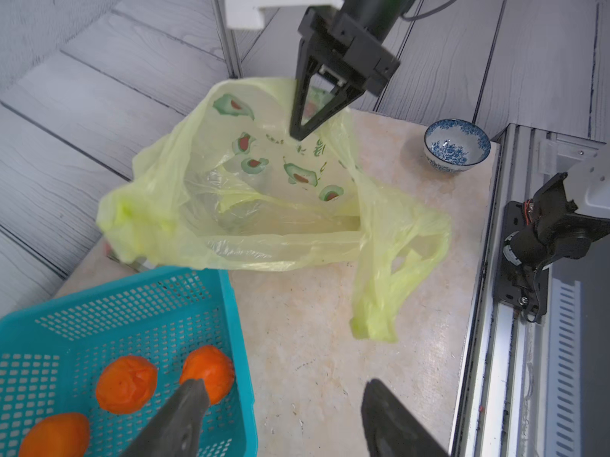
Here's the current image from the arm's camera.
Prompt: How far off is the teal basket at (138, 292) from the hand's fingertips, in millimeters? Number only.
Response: 357

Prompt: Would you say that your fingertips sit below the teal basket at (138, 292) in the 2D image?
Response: yes

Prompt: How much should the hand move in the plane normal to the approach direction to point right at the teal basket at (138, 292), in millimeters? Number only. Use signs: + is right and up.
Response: -206, -150

